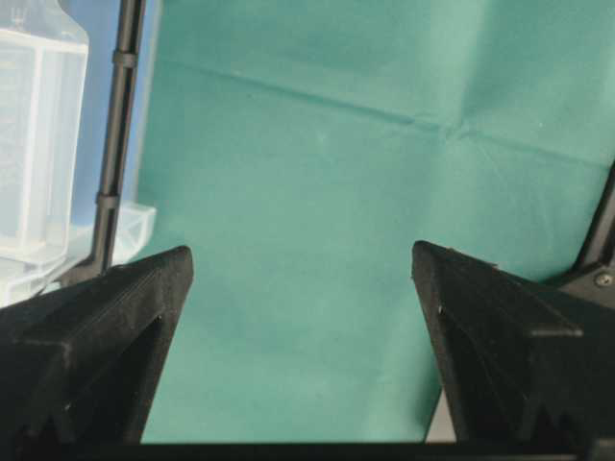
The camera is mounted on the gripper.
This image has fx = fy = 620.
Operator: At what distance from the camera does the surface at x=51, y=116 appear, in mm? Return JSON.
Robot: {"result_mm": 198}
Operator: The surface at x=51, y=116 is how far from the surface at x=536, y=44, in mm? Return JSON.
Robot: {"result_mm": 246}
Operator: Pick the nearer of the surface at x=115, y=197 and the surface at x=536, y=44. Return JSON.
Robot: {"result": "surface at x=115, y=197"}
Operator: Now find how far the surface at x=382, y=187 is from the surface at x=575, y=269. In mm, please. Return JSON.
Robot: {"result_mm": 117}
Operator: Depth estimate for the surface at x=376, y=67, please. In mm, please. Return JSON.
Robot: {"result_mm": 337}
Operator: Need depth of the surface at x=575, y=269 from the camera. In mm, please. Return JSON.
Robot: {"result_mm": 350}
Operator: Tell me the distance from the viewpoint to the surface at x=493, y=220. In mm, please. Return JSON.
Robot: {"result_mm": 353}
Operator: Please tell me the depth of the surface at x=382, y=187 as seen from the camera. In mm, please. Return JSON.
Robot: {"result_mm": 355}
